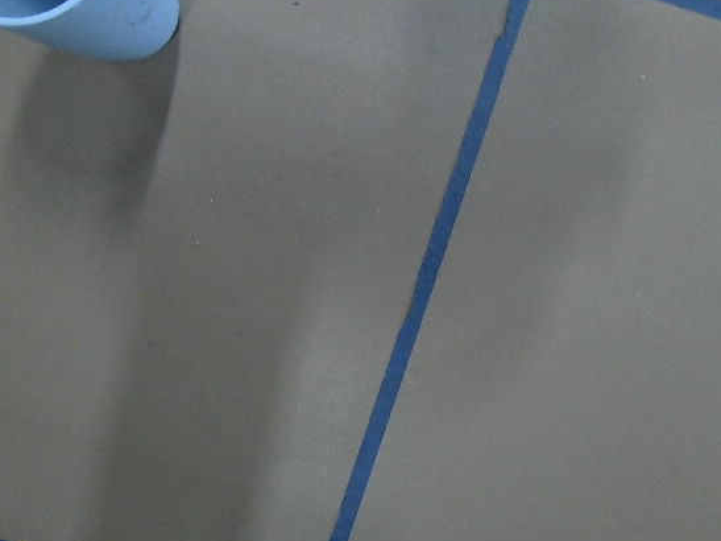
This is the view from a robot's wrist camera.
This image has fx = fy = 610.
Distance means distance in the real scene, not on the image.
As the crow flies, the point at (x=676, y=370) to the point at (x=46, y=312) is 0.340 m.
Measured from the camera, the point at (x=700, y=352) is 0.324 m away.
The depth of the point at (x=668, y=403) is 0.327 m.
